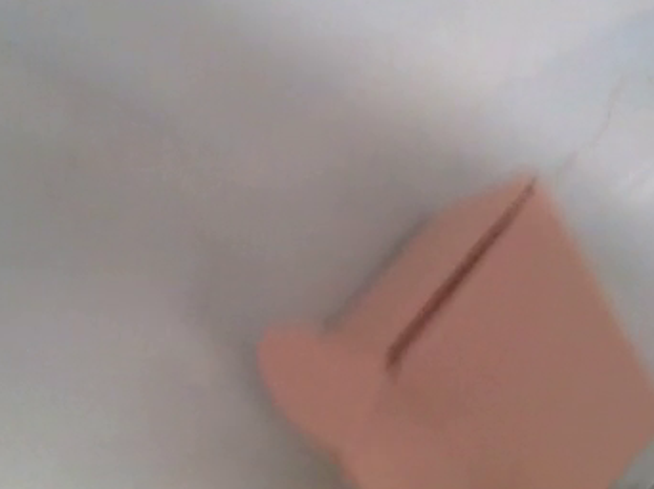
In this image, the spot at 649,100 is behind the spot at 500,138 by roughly 3 inches.
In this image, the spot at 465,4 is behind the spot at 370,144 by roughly 2 inches.
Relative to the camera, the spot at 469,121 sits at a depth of 12 inches.
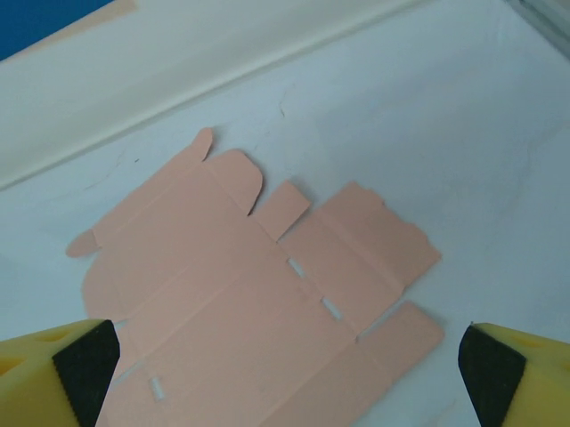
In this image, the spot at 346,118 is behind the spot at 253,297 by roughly 2 inches.
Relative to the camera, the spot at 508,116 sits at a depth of 11 inches.
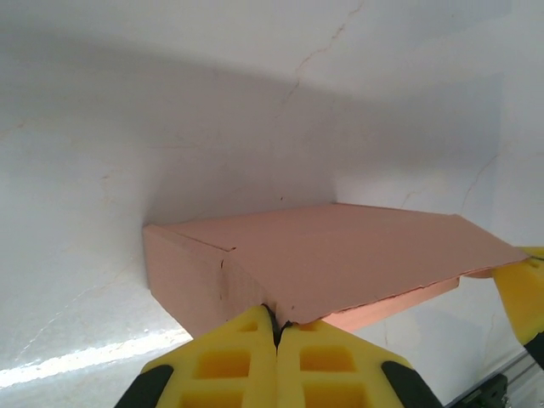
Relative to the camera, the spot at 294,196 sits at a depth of 10 inches.
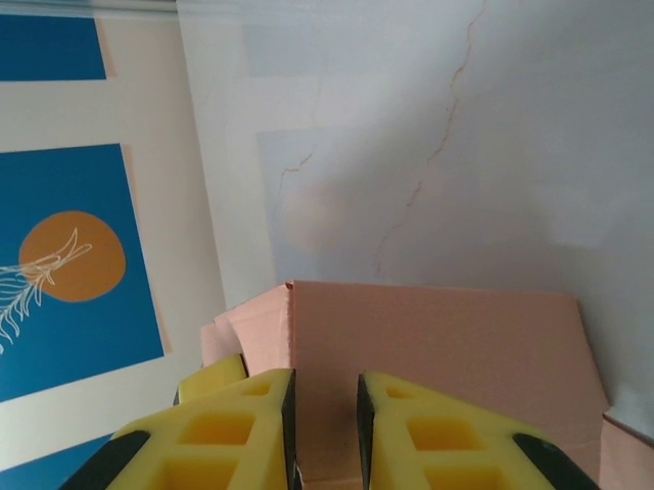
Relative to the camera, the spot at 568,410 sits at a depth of 5 inches.
